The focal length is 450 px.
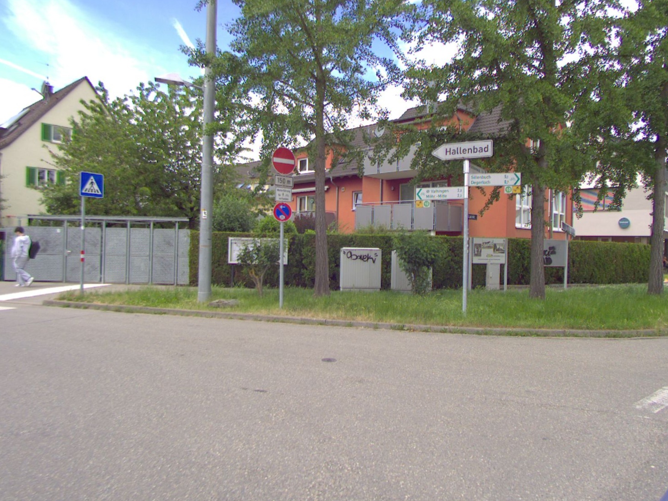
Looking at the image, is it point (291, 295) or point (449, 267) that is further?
point (449, 267)

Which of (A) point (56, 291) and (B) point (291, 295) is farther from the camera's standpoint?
(A) point (56, 291)

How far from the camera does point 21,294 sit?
41.8 ft

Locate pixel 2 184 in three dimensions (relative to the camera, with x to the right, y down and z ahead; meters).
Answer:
(-19.81, -3.81, 27.13)

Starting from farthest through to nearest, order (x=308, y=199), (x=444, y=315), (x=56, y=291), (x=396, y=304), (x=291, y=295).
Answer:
(x=308, y=199) > (x=56, y=291) > (x=291, y=295) > (x=396, y=304) > (x=444, y=315)

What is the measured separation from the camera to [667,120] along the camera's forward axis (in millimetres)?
12536

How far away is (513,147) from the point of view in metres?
10.1

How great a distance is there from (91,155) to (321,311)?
1490 centimetres

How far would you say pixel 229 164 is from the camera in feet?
66.3

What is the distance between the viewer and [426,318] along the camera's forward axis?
8.84 metres

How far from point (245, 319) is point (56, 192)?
14.9 metres

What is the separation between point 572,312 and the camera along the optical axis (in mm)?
8896

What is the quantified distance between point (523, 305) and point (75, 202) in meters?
15.8

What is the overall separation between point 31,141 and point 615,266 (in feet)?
108

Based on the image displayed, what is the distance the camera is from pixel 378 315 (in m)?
8.94

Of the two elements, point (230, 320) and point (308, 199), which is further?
point (308, 199)

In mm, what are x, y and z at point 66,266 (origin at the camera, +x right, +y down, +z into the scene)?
(-9042, 529, 15410)

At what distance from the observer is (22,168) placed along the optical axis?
27957mm

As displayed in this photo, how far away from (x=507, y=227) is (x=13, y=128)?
31.9m

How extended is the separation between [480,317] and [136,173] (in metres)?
16.5

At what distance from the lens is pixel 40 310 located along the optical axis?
1023 cm

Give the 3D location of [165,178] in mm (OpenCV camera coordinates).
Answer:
(-7296, -3022, 19647)

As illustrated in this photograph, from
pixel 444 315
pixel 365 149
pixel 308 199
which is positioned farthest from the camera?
pixel 308 199
